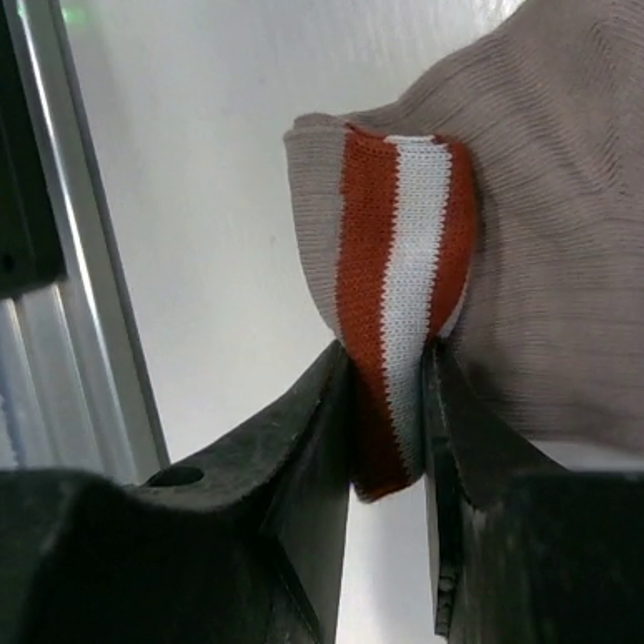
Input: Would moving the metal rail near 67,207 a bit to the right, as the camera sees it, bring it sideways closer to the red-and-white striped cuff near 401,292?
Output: yes
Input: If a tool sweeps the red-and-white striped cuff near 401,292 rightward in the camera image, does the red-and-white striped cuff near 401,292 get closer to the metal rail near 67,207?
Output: no
